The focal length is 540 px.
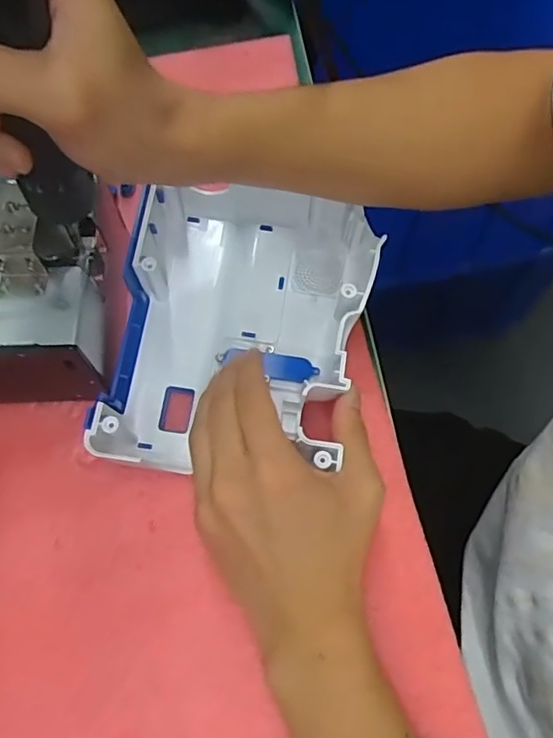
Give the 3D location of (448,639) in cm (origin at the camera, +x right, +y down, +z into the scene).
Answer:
(9.0, 14.1, 28.5)

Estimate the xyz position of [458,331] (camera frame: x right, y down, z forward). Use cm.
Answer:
(40.1, -8.3, 119.5)

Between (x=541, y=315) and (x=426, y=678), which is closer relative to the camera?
(x=426, y=678)

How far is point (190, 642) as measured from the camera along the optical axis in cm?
28.9

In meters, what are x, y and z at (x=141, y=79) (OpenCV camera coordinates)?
(-0.051, -0.109, 0.204)

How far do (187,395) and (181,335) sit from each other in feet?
0.13

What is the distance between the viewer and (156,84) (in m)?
0.21

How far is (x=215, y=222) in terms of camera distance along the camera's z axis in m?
0.36

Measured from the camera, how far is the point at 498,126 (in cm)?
27.9

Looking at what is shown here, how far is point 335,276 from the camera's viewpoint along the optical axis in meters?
0.35

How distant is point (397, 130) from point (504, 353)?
1.04m

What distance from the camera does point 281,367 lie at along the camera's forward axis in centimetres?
31.7

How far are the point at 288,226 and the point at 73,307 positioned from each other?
0.485 feet

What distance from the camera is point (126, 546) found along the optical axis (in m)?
0.31

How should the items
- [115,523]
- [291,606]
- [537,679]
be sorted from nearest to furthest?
[291,606]
[115,523]
[537,679]

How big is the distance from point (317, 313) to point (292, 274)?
0.03 meters

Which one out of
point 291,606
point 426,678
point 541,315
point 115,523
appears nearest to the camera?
point 291,606

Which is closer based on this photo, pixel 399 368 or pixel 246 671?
pixel 246 671

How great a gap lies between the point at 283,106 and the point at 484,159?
117mm

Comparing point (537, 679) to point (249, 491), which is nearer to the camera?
point (249, 491)

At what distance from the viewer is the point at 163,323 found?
0.34 meters

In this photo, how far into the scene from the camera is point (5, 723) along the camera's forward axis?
0.892ft

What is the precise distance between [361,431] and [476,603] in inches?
9.33
